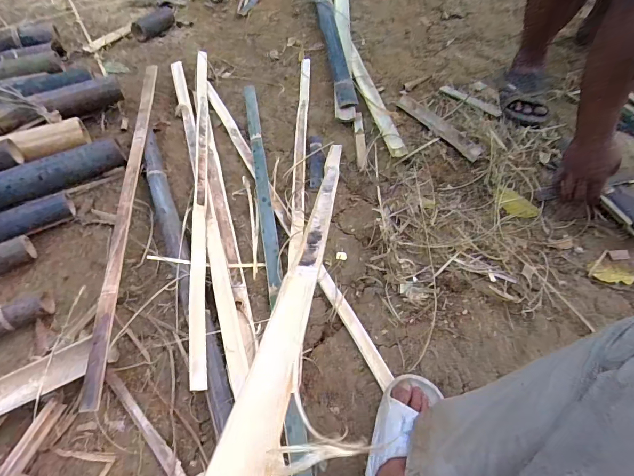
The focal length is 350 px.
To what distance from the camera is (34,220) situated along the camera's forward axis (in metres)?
0.765

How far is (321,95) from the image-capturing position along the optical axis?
111.0 centimetres

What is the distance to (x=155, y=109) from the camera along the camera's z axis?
1.045m

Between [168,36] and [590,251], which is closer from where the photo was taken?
[590,251]

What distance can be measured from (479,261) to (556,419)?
424mm

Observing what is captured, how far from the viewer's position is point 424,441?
47.6cm

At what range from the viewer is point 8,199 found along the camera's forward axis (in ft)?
2.651

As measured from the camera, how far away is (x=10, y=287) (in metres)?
0.751

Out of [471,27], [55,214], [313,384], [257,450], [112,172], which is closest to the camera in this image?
[257,450]

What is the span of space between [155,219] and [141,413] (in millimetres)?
398

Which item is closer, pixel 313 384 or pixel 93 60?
pixel 313 384

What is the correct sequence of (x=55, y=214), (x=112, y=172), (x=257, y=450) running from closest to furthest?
(x=257, y=450) → (x=55, y=214) → (x=112, y=172)

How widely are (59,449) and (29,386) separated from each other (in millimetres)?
120

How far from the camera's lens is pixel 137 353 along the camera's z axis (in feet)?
2.179

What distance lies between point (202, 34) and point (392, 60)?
2.440 feet

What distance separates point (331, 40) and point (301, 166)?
2.086 feet

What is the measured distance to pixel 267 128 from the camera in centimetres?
99.1

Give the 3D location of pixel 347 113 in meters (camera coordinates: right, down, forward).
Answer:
(0.089, -0.360, 1.006)

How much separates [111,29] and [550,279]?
168.7 centimetres

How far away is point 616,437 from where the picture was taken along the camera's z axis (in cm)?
31.2

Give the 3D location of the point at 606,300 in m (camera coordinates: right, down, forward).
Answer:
(0.572, 0.124, 0.688)

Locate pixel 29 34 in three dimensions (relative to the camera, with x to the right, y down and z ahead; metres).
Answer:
(-0.958, -0.676, 1.160)

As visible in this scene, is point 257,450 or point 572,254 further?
point 572,254
